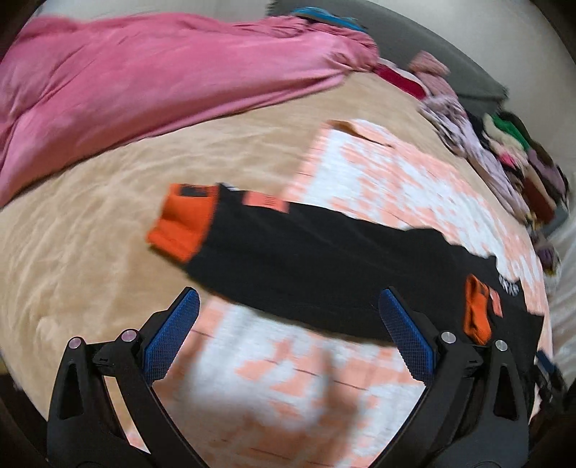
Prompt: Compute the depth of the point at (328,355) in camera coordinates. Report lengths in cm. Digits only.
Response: 15.9

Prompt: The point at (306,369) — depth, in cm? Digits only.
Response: 14.9

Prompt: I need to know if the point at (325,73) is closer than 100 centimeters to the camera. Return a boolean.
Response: true

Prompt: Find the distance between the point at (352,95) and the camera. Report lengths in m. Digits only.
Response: 0.608

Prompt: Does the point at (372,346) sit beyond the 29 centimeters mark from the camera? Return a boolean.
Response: false

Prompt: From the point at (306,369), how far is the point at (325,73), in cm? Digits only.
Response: 68.2

